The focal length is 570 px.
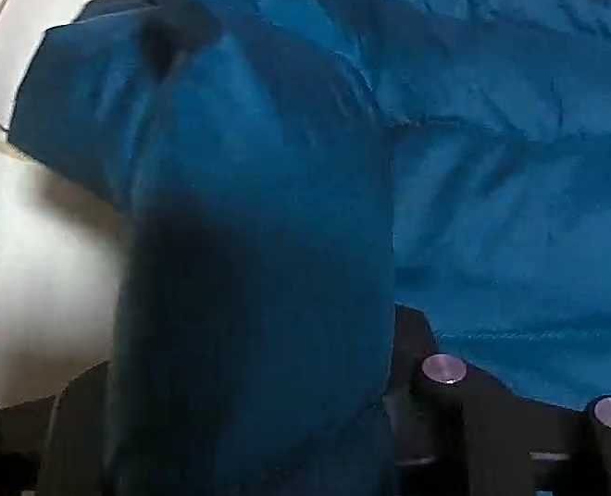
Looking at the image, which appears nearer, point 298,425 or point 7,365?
point 298,425

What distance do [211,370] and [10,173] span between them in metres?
0.136

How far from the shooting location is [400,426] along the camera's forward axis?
7.9cm

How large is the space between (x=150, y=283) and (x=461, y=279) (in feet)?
0.313

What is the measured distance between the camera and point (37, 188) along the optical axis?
172mm

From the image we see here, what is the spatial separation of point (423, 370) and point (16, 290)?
0.126 meters

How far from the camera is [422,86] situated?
163mm

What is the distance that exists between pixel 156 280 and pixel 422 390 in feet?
0.137

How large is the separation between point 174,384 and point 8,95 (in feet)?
0.522

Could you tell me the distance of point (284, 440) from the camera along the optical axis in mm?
71

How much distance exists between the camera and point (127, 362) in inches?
2.88

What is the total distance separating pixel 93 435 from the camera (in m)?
0.071

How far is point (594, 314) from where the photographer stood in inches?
5.86

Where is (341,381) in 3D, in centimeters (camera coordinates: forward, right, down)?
(7.8, 0.5, 1.9)

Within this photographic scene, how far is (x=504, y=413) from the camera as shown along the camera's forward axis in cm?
7.7

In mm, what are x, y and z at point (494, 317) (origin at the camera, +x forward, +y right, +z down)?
(151, 52, 21)

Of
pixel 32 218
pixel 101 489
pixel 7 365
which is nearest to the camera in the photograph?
pixel 101 489

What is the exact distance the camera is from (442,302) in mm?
150

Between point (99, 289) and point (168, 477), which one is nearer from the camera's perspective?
point (168, 477)

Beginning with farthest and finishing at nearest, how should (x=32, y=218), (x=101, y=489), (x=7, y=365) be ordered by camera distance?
(x=32, y=218), (x=7, y=365), (x=101, y=489)

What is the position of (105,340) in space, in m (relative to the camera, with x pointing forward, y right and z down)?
(0.159, -0.058, 0.029)

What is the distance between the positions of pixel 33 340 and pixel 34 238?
0.109ft

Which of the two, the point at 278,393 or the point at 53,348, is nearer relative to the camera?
the point at 278,393
